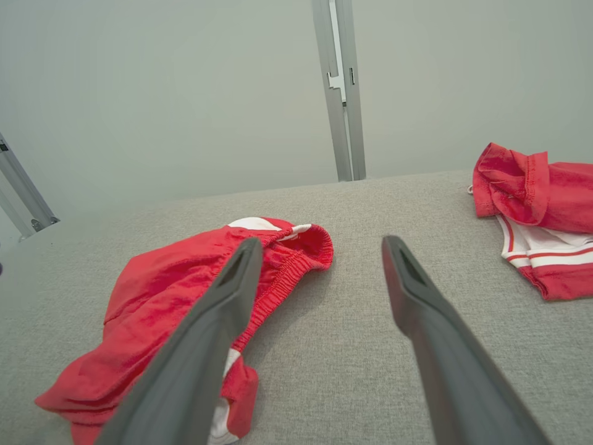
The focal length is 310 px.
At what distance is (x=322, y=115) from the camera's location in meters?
0.728

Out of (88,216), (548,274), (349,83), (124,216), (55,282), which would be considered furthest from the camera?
(349,83)

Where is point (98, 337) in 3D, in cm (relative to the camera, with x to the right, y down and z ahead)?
(-18.5, 10.8, 29.0)

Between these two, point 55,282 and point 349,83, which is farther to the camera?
point 349,83

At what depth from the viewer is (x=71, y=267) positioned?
0.411 m

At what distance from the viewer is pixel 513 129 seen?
0.661 metres

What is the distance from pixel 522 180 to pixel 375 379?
246 mm

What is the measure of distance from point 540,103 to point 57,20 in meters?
1.117

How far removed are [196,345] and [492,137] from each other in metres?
0.803

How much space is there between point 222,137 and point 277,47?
258 mm

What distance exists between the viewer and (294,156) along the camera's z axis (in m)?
0.793

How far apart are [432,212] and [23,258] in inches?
23.87

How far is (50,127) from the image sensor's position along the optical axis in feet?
2.841

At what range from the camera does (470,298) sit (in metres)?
0.237

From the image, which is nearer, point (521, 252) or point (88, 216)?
point (521, 252)

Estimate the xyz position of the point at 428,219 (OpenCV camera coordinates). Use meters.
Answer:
(0.150, -0.004, 0.338)

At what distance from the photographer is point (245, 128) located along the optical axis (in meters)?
0.777

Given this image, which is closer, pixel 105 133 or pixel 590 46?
pixel 590 46

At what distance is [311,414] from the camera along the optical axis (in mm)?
195

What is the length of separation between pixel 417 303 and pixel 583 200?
26.7 cm

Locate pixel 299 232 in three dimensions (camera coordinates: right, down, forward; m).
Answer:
(0.004, 0.010, 0.286)

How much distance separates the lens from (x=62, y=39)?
2.406 feet

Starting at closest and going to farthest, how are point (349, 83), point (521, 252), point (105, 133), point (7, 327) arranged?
point (521, 252) < point (7, 327) < point (349, 83) < point (105, 133)
